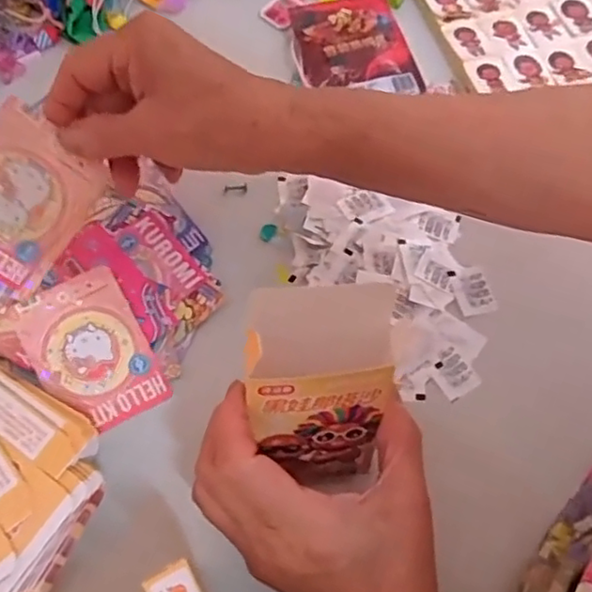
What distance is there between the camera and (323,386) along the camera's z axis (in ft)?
0.873

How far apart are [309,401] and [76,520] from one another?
0.426ft

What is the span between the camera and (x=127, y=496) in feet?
1.071

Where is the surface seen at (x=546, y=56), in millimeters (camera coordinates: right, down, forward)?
(181, -173, 467)

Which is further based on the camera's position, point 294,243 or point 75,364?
point 294,243

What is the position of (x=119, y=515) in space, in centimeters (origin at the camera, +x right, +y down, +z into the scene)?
(-9.4, 11.7, 32.1)

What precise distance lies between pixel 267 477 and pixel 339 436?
55 millimetres

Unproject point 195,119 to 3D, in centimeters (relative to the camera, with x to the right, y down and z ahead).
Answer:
(-4.6, -8.0, 28.4)

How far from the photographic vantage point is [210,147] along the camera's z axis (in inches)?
11.44

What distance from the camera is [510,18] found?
480 millimetres

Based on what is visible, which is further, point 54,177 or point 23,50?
point 23,50

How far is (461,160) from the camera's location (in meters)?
0.293

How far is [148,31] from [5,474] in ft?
0.712

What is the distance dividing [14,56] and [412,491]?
1.332ft

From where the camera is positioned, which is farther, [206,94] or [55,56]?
[55,56]

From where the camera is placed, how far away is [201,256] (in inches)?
15.27

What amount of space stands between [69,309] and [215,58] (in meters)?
0.158

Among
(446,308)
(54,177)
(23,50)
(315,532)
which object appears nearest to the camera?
(315,532)

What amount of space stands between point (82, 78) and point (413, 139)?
0.163m

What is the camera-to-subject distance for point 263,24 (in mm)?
484

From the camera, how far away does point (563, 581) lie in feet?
0.925

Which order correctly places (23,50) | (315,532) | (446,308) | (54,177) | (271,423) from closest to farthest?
(315,532), (271,423), (54,177), (446,308), (23,50)

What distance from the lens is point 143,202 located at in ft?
1.311
